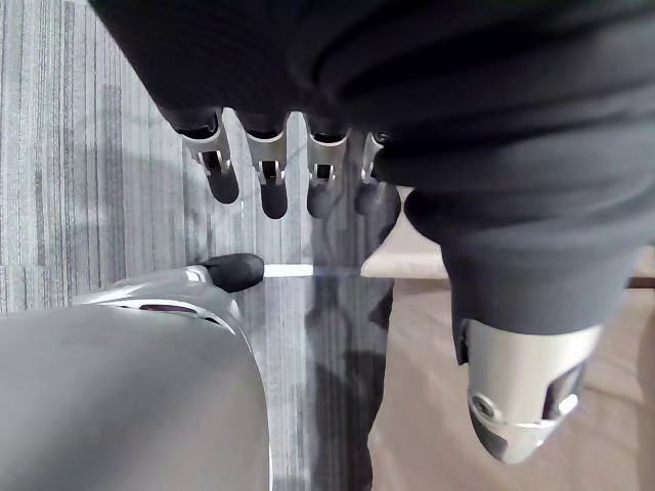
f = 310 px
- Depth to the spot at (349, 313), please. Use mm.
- around 652 millimetres
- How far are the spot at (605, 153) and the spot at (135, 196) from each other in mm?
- around 638 millimetres
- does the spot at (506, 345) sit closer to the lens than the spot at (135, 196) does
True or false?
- true
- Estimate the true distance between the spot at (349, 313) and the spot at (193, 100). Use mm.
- around 595 millimetres
